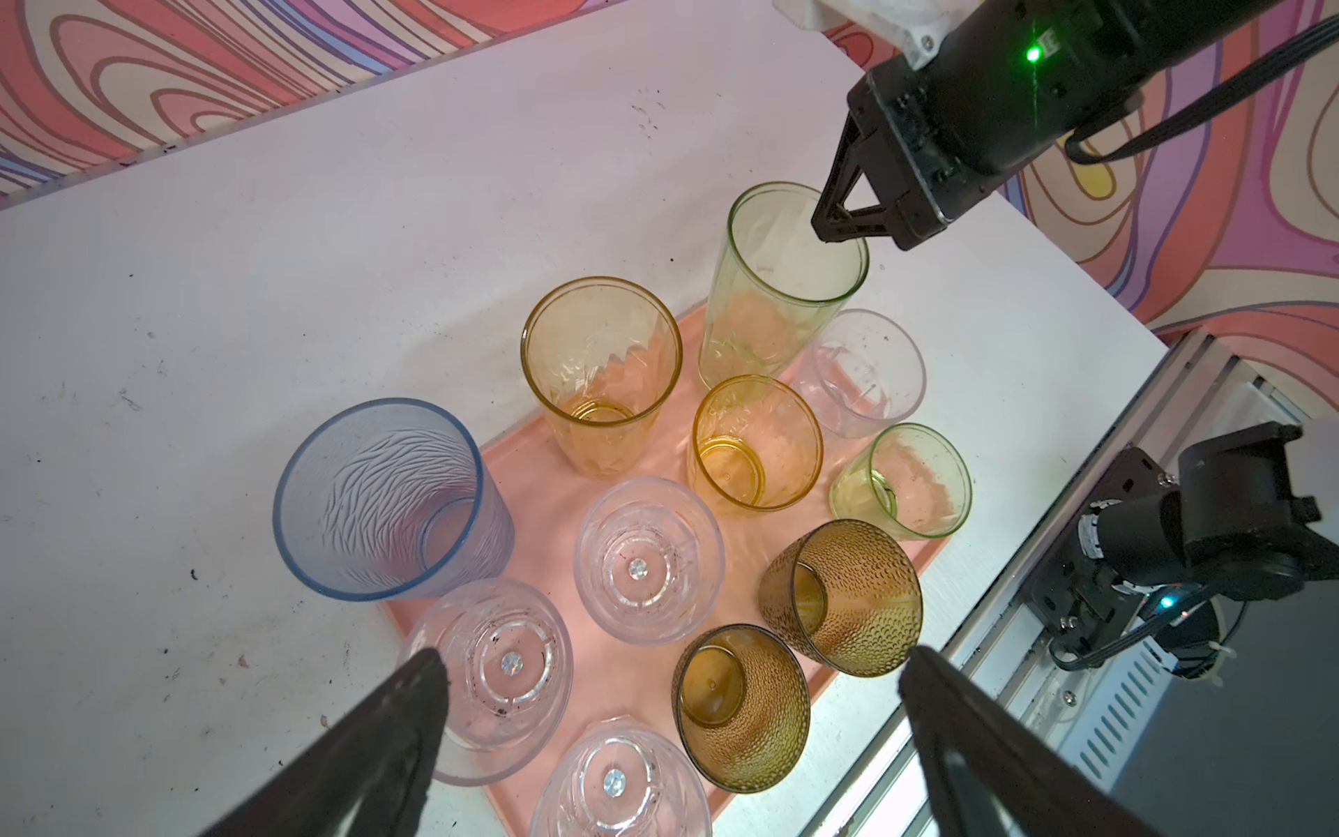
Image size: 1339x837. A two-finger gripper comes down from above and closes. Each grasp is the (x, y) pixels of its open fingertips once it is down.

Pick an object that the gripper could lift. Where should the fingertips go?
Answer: [[330, 613], [517, 499]]

